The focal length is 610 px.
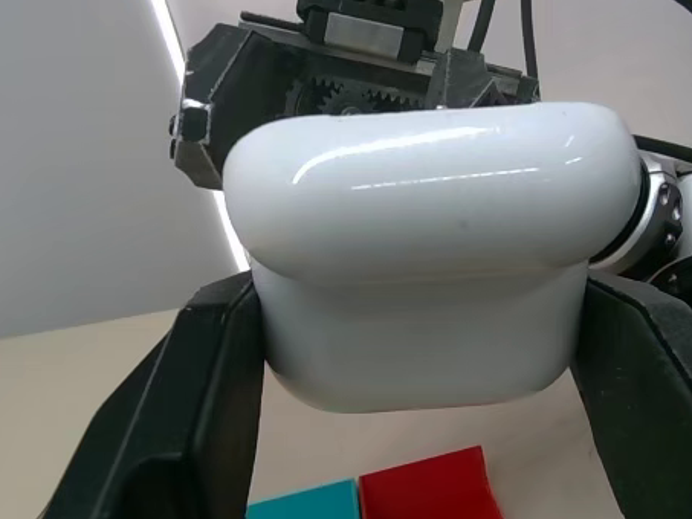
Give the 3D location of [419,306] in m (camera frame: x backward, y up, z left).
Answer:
(-0.086, -0.007, -0.011)

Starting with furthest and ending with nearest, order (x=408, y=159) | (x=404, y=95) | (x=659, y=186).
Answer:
(x=659, y=186) → (x=404, y=95) → (x=408, y=159)

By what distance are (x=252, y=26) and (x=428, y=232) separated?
0.330ft

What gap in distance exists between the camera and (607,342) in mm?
84

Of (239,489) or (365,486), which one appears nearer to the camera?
(239,489)

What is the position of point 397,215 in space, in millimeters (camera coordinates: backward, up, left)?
(-71, 5, -6)

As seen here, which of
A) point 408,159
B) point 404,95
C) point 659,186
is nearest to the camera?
point 408,159

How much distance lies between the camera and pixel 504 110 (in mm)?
75

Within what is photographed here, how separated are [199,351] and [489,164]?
0.136 ft

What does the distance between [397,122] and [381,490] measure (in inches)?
11.18

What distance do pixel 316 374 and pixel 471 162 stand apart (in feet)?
0.135

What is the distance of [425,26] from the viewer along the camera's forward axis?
0.148m

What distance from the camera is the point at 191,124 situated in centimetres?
11.6

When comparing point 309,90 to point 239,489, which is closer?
point 239,489

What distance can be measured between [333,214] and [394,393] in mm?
36

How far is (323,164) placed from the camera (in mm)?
72

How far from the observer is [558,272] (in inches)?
3.25

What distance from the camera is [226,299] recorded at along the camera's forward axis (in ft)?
0.275

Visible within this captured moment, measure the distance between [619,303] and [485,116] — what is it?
3.2 centimetres

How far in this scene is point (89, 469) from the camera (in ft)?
0.200

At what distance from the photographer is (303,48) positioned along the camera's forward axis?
0.492 ft

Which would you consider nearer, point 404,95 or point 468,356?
point 468,356

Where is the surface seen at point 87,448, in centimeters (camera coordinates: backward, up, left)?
(-6.2, -2.0, 2.7)
